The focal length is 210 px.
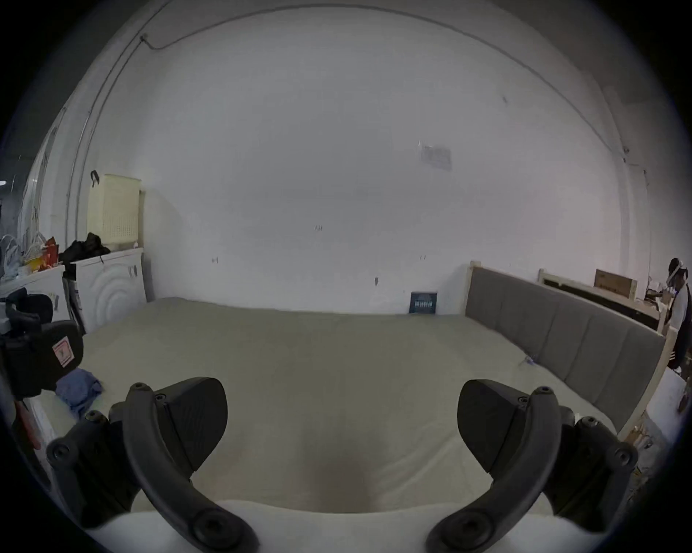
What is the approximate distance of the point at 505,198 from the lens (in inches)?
43.65

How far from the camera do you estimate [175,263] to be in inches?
43.04

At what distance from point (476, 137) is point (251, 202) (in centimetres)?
151.4

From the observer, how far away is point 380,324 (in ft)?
3.312

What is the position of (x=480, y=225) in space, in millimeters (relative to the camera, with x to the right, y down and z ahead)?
(860, -326, 1137)

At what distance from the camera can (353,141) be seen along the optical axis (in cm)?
102.1

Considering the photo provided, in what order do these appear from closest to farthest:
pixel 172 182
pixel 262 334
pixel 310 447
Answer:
1. pixel 310 447
2. pixel 262 334
3. pixel 172 182

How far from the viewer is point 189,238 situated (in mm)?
1072

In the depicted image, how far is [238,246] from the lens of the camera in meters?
1.100

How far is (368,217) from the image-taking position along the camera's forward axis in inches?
43.57

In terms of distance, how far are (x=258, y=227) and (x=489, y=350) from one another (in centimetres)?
128.2

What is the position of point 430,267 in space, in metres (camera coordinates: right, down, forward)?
(0.504, -0.053, 1.172)

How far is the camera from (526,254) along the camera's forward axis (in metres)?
1.191

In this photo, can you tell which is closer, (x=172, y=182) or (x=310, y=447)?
(x=310, y=447)

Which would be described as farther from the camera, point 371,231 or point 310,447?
point 371,231

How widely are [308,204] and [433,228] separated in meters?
0.729

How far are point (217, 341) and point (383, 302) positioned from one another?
2.915 feet

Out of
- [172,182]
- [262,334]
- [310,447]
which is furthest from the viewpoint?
[172,182]

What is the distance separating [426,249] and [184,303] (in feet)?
4.939

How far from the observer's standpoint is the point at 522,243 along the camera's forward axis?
3.846ft

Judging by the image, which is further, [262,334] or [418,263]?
[418,263]

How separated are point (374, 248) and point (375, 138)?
0.644 metres

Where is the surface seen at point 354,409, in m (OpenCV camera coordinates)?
(0.021, 0.334, 0.456)
